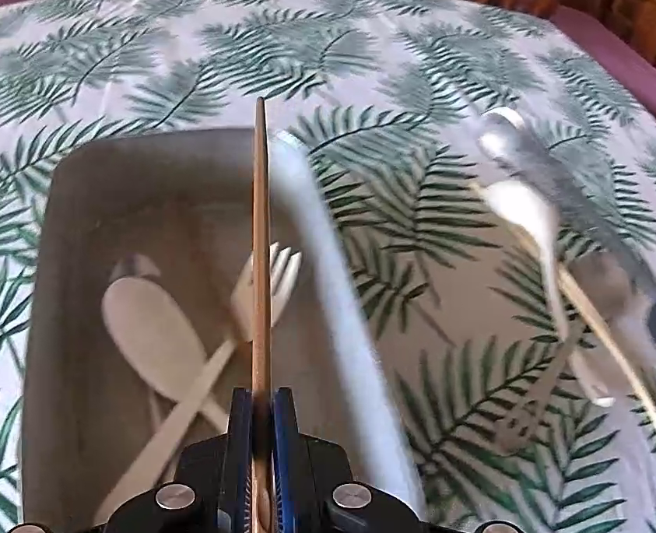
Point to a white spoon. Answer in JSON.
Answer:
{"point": [149, 330]}
